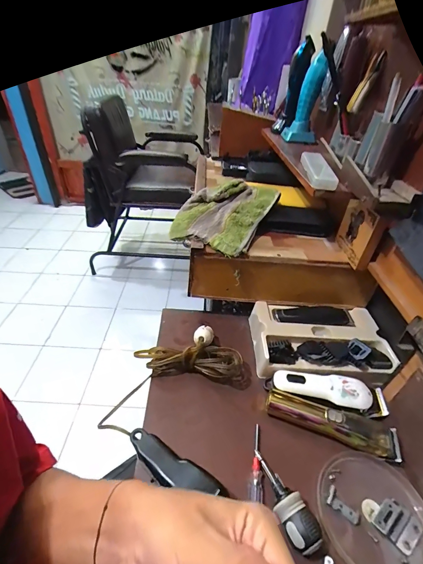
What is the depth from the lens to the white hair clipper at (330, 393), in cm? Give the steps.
Edge pixels: (273, 374), (387, 407)
Actual size across the line of sight ≈ 19.2 cm
Size in pixels = √((387 − 273)² + (407 − 374)²) = 119 px
Focal length ≈ 280 px
Depth = focal length × actual size ÷ size in pixels = 280 × 19.2 ÷ 119 = 45.2 cm
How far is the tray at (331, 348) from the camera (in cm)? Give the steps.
Edge pixels: (253, 349), (397, 356)
Actual size across the line of sight ≈ 26.9 cm
Size in pixels = √((397 − 253)² + (356 − 349)²) = 144 px
Depth = focal length × actual size ÷ size in pixels = 280 × 26.9 ÷ 144 = 52.3 cm
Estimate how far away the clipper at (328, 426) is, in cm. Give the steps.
Edge pixels: (266, 398), (400, 447)
Actual size across the line of sight ≈ 21.2 cm
Size in pixels = √((400 − 266)² + (447 − 398)²) = 143 px
Depth = focal length × actual size ÷ size in pixels = 280 × 21.2 ÷ 143 = 41.5 cm
